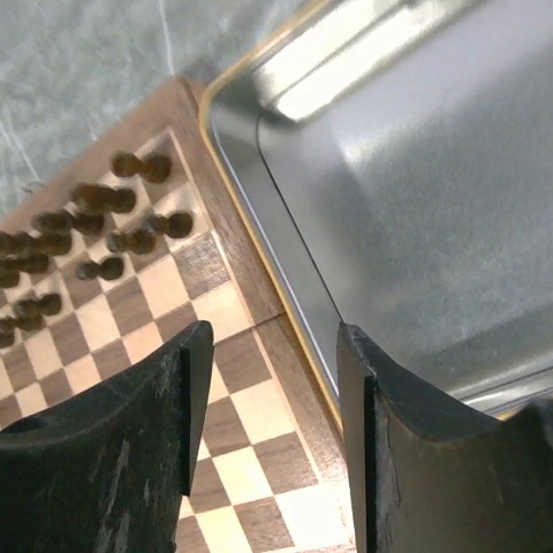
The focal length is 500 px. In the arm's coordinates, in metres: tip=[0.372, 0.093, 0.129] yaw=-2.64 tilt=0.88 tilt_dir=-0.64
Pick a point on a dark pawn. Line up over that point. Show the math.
Dark pawn: pixel (153, 167)
Where the gripper would land: (389, 291)
Offset right in the image ≈ -0.121 m
Offset up in the image ≈ 0.065 m
Image right, in the arm's axes = (cos(yaw), sin(yaw)) = (cos(-2.64), sin(-2.64)) = (-0.877, -0.481)
Image up, in the arm's axes = (-sin(yaw), cos(yaw)) = (0.481, -0.877)
Move = offset right × image right + offset up × image up = -0.121 × (-0.877, -0.481) + 0.065 × (0.481, -0.877) = (0.137, 0.001) m
New position = tip + move = (0.372, 0.093) + (0.137, 0.001) = (0.509, 0.094) m
Distance to move = √(0.137² + 0.001²) = 0.137 m
Already lined up (within 0.02 m)? 0.137 ≥ 0.02, so no
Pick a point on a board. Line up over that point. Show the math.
Board: pixel (265, 501)
Where the gripper would land: (389, 291)
Offset right in the image ≈ -0.063 m
Offset up in the image ≈ -0.118 m
Image right, in the arm's axes = (cos(yaw), sin(yaw)) = (cos(-2.64), sin(-2.64)) = (-0.877, -0.481)
Image up, in the arm's axes = (-sin(yaw), cos(yaw)) = (0.481, -0.877)
Move = offset right × image right + offset up × image up = -0.063 × (-0.877, -0.481) + (-0.118) × (0.481, -0.877) = (-0.002, 0.134) m
New position = tip + move = (0.372, 0.093) + (-0.002, 0.134) = (0.370, 0.227) m
Distance to move = √((-0.002)² + 0.134²) = 0.134 m
Already lined up (within 0.02 m)? 0.134 ≥ 0.02, so no
